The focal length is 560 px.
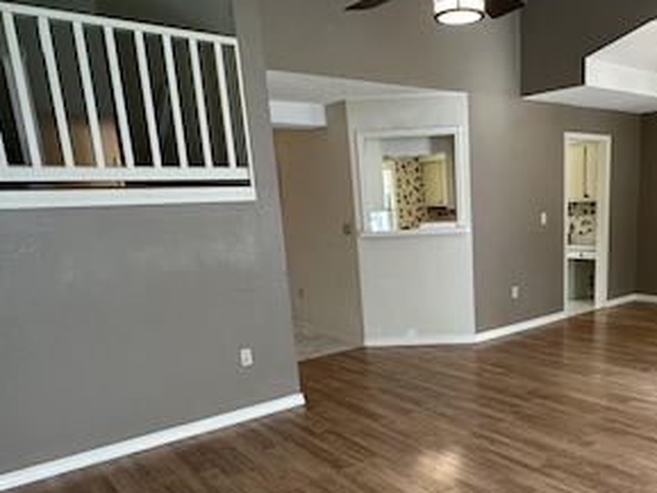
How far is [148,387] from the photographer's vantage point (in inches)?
142

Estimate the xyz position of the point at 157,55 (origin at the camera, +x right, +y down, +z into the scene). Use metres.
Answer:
(-1.13, -1.31, 4.81)

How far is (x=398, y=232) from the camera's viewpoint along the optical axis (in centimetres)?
534

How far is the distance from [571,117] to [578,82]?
3.92 feet

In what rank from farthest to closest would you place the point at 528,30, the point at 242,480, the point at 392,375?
1. the point at 528,30
2. the point at 392,375
3. the point at 242,480

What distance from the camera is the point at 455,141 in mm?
5249

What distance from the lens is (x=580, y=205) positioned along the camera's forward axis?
23.6ft

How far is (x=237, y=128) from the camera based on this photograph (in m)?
3.92

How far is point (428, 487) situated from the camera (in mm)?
2629

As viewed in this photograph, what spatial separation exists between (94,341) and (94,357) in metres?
0.09

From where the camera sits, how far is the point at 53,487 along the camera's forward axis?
3150 millimetres

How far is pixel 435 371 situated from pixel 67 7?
14.1 feet

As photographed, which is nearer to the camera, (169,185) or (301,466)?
(301,466)

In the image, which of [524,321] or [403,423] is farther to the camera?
[524,321]

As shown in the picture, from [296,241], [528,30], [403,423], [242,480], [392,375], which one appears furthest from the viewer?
[296,241]

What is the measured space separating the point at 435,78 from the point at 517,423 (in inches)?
120

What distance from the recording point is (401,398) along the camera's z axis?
397 centimetres

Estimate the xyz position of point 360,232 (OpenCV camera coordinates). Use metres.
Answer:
(0.36, -0.08, 5.42)

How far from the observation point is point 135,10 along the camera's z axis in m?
5.00

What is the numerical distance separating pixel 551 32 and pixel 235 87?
2.98 m

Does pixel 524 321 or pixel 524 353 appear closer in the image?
pixel 524 353

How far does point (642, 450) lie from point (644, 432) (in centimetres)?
26

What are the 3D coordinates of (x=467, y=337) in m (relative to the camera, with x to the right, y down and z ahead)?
(1.40, 0.91, 5.35)
